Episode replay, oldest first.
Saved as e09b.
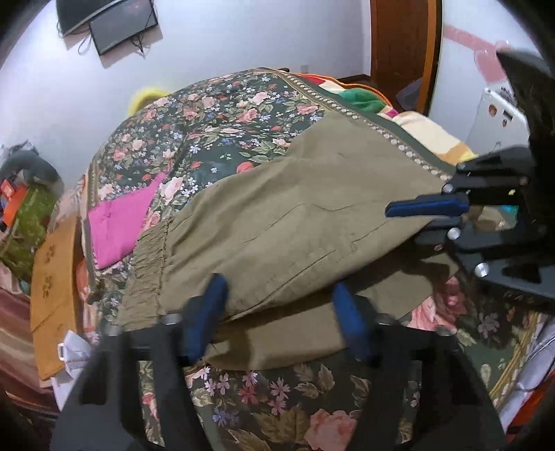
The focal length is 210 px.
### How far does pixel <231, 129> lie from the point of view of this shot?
~416mm.

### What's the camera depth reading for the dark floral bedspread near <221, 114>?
~511mm.

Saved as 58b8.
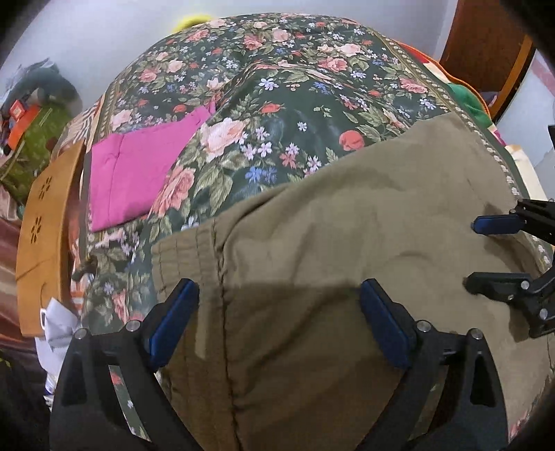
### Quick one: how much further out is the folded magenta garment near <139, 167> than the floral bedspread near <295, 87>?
~55mm.

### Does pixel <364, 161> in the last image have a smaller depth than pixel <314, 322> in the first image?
No.

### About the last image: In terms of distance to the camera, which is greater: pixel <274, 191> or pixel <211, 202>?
Pixel <211, 202>.

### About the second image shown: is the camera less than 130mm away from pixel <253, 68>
No.

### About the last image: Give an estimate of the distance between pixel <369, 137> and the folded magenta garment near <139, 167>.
~312mm.

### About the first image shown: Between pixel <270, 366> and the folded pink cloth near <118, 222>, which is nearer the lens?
Pixel <270, 366>.

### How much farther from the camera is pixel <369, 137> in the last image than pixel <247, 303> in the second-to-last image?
84mm.

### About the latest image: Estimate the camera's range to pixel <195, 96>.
~359mm.

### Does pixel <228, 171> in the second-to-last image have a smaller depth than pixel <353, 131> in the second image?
No.

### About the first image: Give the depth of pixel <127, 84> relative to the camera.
~868mm.

